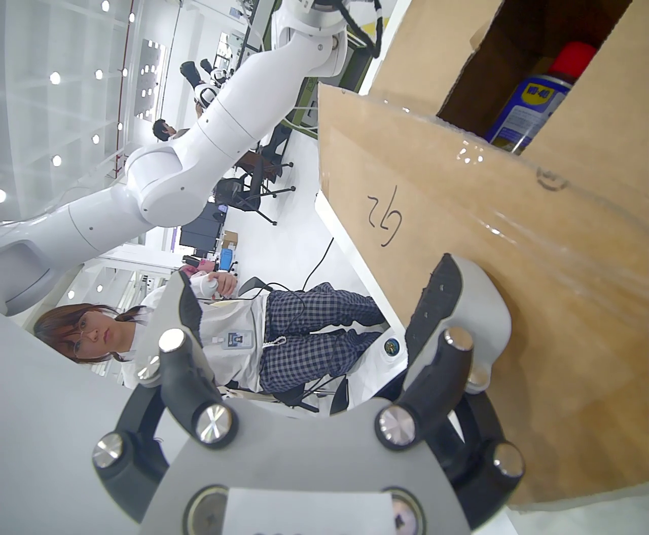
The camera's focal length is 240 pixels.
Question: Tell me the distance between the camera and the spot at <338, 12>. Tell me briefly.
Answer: Roughly 245 millimetres.

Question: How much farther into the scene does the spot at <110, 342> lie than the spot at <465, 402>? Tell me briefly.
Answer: 666 millimetres.

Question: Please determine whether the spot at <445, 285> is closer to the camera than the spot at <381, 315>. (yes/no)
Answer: yes

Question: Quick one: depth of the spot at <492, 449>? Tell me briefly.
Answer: 57 millimetres or so.

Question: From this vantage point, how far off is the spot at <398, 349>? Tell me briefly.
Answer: 630 millimetres from the camera.

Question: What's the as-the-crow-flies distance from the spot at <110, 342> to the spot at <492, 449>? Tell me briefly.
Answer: The distance is about 1007 millimetres.

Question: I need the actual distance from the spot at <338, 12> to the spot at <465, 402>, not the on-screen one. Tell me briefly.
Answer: I'd say 354 millimetres.

